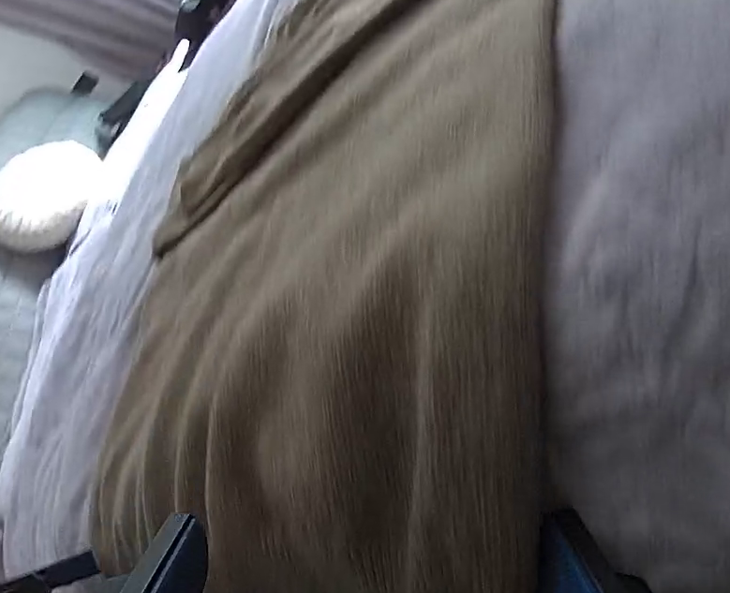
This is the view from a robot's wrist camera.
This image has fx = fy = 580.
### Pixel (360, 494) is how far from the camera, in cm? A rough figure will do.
It's 14 centimetres away.

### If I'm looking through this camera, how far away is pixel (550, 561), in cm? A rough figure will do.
It's roughly 11 centimetres from the lens.

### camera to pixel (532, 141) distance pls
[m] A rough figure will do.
Estimated at 0.14 metres.

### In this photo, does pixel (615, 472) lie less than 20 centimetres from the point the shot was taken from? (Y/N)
Y

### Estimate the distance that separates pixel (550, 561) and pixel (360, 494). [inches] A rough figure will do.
Roughly 2 inches.

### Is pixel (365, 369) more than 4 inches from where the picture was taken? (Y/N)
Y

